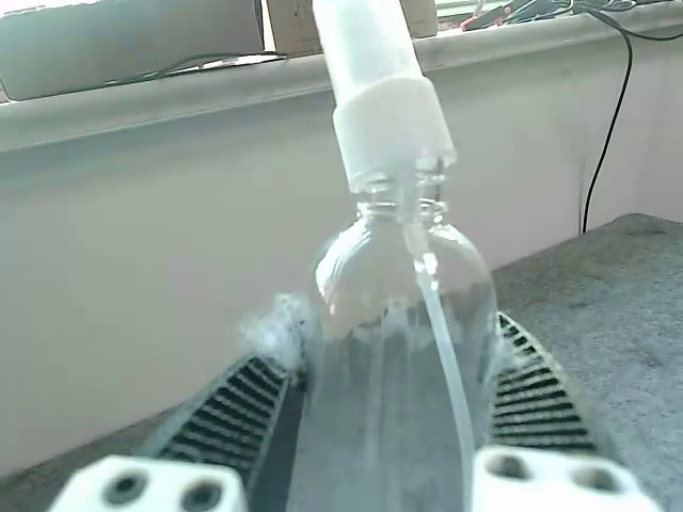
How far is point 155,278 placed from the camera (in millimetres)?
409

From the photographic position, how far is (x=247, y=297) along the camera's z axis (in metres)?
0.453

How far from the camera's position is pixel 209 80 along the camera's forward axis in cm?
36.0

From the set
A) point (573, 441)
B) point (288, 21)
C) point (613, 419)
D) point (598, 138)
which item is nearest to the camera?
point (573, 441)

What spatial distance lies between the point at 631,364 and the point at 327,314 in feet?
1.106

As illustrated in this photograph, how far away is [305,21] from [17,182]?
0.932ft

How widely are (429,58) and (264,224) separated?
0.749 feet

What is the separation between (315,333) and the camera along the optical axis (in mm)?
109

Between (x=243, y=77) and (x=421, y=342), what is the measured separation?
1.071ft

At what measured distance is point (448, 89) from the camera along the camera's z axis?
1.694 ft

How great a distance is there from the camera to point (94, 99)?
33.0 cm

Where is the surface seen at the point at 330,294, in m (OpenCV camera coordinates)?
(-0.002, 0.009, 0.109)

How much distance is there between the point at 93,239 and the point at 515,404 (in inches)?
14.58

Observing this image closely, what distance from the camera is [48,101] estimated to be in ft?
1.045

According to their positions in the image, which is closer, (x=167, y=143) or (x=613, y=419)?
(x=613, y=419)

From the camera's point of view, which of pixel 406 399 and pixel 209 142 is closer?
pixel 406 399

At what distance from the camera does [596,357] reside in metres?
0.373

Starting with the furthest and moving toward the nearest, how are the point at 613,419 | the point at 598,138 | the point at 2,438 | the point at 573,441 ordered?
1. the point at 598,138
2. the point at 2,438
3. the point at 613,419
4. the point at 573,441

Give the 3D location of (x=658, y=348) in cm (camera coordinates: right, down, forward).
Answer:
(24.2, 7.1, 36.8)

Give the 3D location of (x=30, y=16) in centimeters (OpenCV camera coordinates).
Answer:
(-20.1, -15.4, 30.9)

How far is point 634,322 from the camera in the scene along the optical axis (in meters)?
0.408

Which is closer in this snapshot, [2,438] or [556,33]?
[2,438]
